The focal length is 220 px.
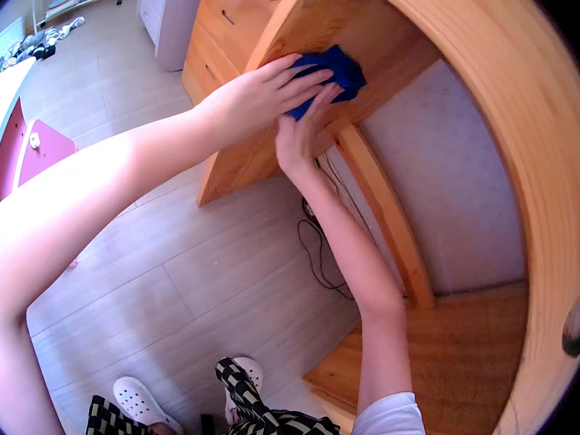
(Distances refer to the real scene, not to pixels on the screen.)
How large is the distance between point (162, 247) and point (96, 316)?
268 millimetres

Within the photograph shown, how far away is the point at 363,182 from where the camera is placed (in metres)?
0.602

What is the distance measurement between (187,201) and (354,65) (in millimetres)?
512

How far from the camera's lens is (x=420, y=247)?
55.3cm

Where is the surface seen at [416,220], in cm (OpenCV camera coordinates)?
(34.9, 0.7, 54.4)

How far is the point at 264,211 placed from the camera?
657mm

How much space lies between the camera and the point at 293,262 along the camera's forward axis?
663 millimetres

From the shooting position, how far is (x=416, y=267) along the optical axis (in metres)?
0.561

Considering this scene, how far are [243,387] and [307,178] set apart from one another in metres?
0.341

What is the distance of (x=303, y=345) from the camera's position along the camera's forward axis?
0.599 m

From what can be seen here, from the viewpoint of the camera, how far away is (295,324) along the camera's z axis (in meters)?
0.605

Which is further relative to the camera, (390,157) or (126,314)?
(390,157)

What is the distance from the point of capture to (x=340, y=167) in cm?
75.4

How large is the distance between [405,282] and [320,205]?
473mm

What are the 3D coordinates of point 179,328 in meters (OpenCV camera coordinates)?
(-0.271, 0.281, 0.460)

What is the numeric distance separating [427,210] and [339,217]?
38.7cm

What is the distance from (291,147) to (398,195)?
0.403 m

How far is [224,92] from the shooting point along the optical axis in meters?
0.172

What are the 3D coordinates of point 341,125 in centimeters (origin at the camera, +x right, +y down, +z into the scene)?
(13.7, -23.7, 53.5)
